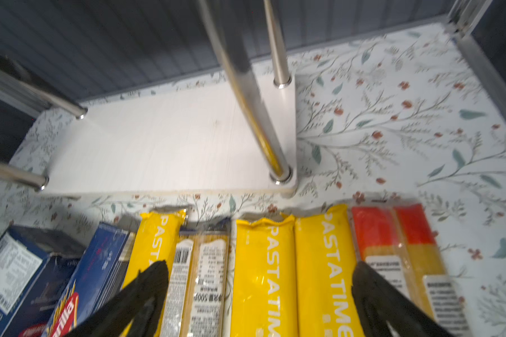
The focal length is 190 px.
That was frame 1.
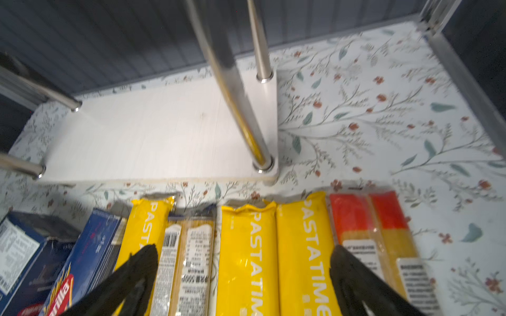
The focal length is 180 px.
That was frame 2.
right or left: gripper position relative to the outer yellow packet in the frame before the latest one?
Right.
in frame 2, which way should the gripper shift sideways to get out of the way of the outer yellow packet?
Right.
